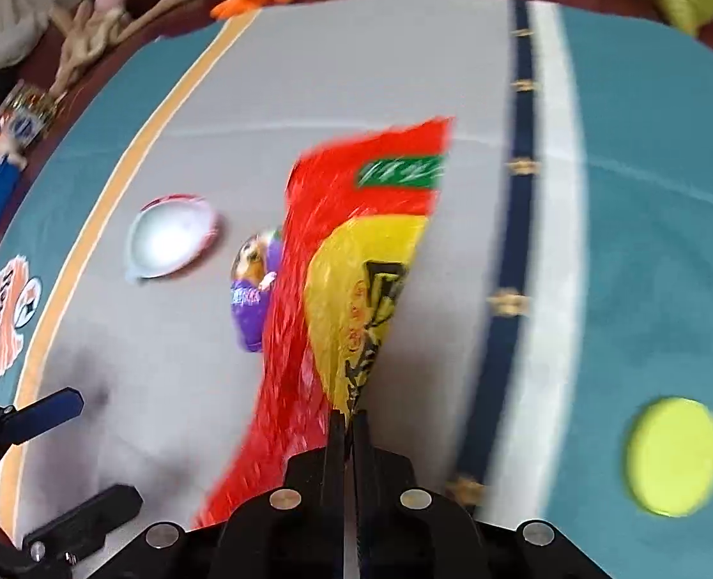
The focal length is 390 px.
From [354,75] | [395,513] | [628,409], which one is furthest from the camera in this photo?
[354,75]

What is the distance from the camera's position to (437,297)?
193mm

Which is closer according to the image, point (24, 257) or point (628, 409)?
point (628, 409)

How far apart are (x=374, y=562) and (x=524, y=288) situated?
6.13 inches

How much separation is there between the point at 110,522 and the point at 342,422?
0.097m

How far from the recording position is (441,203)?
0.216 m

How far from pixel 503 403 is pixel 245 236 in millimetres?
179

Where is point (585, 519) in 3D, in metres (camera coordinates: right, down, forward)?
(0.103, 0.098, 0.130)

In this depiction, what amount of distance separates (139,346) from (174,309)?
3.5 centimetres

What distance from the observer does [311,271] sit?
0.144 meters

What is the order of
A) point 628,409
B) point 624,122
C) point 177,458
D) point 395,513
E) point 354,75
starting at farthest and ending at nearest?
1. point 354,75
2. point 624,122
3. point 177,458
4. point 628,409
5. point 395,513

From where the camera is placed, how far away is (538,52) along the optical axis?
0.260m

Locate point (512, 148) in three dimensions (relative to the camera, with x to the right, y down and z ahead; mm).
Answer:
(97, -90, 222)

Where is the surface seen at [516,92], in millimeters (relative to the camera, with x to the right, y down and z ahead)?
(115, -145, 243)

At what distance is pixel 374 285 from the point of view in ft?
0.444

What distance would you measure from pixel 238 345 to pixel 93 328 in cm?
14.0

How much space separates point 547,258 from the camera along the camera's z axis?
0.187 m

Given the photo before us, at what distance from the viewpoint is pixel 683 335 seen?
0.149 metres

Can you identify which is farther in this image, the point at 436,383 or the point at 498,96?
the point at 498,96

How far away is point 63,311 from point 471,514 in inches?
13.34

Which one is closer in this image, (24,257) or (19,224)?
(24,257)

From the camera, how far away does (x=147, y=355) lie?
0.222 m

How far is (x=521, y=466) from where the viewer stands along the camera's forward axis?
0.490 feet
